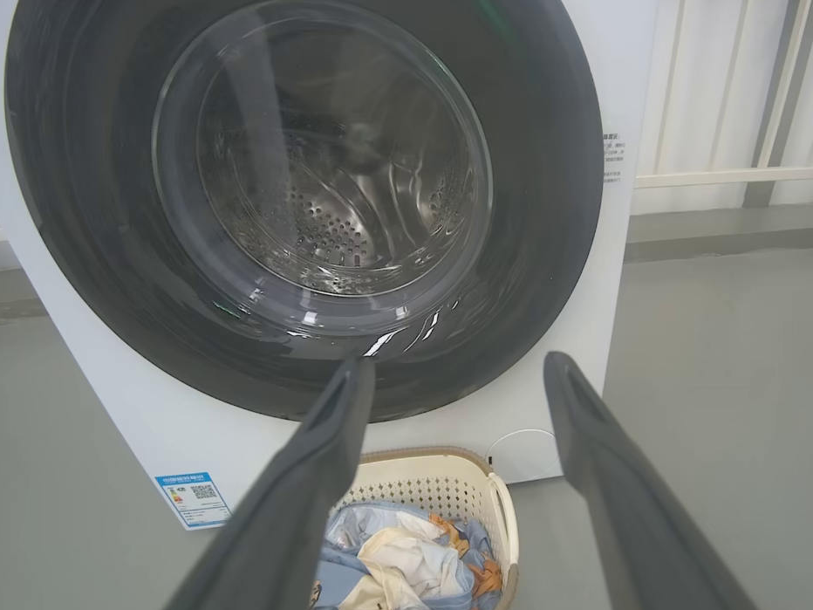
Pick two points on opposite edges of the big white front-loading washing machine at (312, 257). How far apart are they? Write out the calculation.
Physical size ≈ 56.5 cm
Edge pixels: (18, 257), (621, 257)
Apparent size = 621 - 18 = 603 px
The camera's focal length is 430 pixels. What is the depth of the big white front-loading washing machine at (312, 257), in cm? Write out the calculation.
Distance from the camera = focal length * physical size / apparent size = 430 * 56.5 / 603 = 40.3 cm
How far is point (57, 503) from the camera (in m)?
0.62
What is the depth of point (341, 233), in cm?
45.4
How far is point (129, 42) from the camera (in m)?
0.29
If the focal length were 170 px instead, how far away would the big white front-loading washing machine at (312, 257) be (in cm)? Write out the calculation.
Distance from the camera = focal length * physical size / apparent size = 170 * 56.5 / 603 = 15.9 cm
